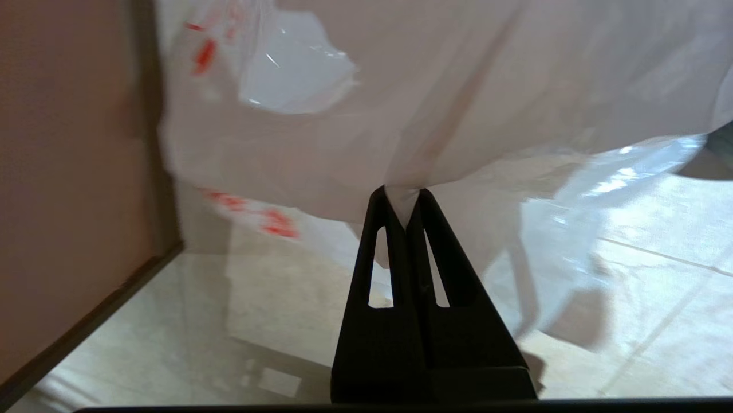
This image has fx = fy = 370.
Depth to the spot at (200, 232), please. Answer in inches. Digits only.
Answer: 20.5
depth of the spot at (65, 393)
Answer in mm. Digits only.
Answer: 818
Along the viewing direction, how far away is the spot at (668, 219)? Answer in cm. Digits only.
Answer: 39.2
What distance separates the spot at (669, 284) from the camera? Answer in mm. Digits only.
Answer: 426
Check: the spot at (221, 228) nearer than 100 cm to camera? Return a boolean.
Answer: True
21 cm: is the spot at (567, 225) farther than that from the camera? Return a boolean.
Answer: True
